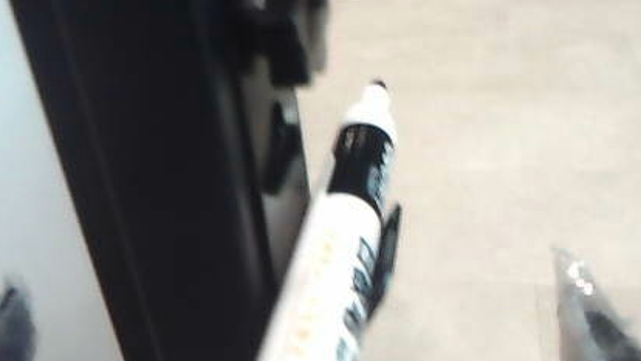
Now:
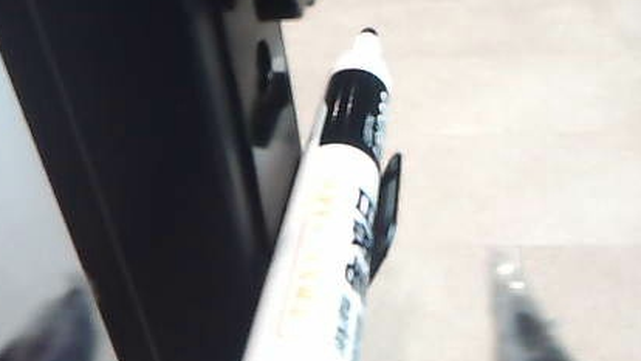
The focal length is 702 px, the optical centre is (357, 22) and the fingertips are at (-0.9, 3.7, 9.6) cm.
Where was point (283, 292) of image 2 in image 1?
[286, 332]
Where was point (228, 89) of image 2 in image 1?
[242, 141]
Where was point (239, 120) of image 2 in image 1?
[251, 168]
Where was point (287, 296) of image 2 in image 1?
[288, 336]
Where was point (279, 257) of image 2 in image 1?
[283, 299]
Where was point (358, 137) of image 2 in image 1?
[362, 187]
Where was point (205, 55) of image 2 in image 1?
[223, 112]
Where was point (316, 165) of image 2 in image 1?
[322, 214]
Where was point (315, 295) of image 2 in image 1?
[314, 336]
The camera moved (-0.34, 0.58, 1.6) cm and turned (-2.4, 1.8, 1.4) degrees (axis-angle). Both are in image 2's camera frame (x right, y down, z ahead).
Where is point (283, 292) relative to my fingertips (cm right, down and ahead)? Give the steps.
In image 1: (286, 332)
Lens distortion: small
Corrected for the turn = (286, 332) rotated by (2.4, -1.8, -1.4) degrees = (272, 300)
Disparity in x = 272 - 283 = -11 px
Pixels from centre = 272 - 357 = -85 px
Depth = (focal length * move right - pixels from centre * move ahead) / disparity = (702 * (-0.34) - (-85) * 1.6) / (-11) = (-238.68 - (-136)) / (-11) = -102.68 / (-11) = 9.3 cm
Right of the camera = (x - centre x) * depth / focal length = (283 - 357) * 9.3 / 702 = -1.0 cm
Down from the camera = (y - centre y) * depth / focal length = (292 - 22) * 9.3 / 702 = 3.6 cm
From the fingertips = (right, down, depth) - fingertips = (-1.0, 3.6, 9.3) - (-0.9, 3.7, 9.6) = (-0.1, -0.1, -0.3) cm
Would the fingertips close on that exact spot? yes
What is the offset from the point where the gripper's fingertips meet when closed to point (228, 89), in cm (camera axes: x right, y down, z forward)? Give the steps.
In image 1: (242, 141)
Lens distortion: small
Corrected for the turn = (242, 141) rotated by (2.4, -1.8, -1.4) degrees = (223, 115)
Disparity in y = 115 - 89 = 26 px
Pixels from centre = 115 - 22 = 93 px
Depth = (focal length * move down - pixels from centre * move ahead) / disparity = (702 * 0.58 - 93 * 1.6) / 26 = (407.16 - 148.8) / 26 = 258.36 / 26 = 9.9 cm
Right of the camera = (x - centre x) * depth / focal length = (228 - 357) * 9.9 / 702 = -1.8 cm
Down from the camera = (y - centre y) * depth / focal length = (89 - 22) * 9.9 / 702 = 0.9 cm
From the fingertips = (right, down, depth) - fingertips = (-1.8, 0.9, 9.9) - (-0.9, 3.7, 9.6) = (-0.9, -2.8, 0.3) cm
Would the fingertips close on that exact spot? no
